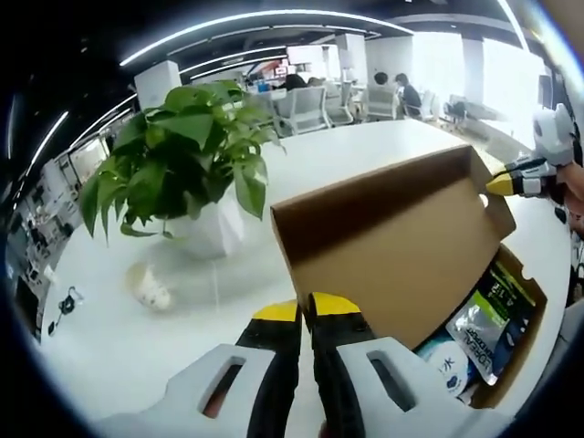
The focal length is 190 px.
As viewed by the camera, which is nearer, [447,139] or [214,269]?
[214,269]

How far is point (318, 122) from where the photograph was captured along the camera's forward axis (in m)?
2.077

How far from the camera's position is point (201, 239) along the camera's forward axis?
0.305 meters

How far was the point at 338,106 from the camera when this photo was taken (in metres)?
2.343

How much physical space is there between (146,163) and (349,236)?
0.243 metres

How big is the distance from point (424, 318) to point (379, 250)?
0.250ft

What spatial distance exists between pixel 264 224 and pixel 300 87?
2.119 metres

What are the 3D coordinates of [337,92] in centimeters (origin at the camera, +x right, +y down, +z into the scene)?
(50.2, -163.0, 224.0)

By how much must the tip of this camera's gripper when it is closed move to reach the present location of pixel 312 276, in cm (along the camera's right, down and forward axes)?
(1.2, 0.0, 2.1)

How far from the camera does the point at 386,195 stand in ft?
0.528

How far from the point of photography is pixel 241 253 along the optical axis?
0.354m

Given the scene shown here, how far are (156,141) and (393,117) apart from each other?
3198 mm

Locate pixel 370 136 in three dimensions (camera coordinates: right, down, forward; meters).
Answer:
(0.306, -0.329, 0.755)

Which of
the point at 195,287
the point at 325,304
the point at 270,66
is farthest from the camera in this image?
the point at 270,66

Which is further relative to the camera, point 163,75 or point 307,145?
point 163,75

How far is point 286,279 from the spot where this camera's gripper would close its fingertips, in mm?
187

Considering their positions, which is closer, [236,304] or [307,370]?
[307,370]

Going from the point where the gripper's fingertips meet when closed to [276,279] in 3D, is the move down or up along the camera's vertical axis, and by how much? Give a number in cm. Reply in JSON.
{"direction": "down", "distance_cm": 5.9}

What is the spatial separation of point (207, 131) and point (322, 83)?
259.3 cm

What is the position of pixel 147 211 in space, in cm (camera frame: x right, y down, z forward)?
(-18.3, -0.2, 17.9)

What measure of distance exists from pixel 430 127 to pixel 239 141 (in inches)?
43.22

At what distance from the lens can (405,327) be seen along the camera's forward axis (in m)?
0.118

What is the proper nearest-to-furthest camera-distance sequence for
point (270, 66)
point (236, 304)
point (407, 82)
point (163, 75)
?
point (236, 304)
point (407, 82)
point (163, 75)
point (270, 66)

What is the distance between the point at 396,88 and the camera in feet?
7.420

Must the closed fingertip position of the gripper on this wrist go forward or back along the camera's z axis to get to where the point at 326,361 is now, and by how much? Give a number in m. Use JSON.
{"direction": "back", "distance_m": 0.070}

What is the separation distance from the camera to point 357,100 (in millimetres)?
3216

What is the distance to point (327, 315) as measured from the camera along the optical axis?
3.20 inches
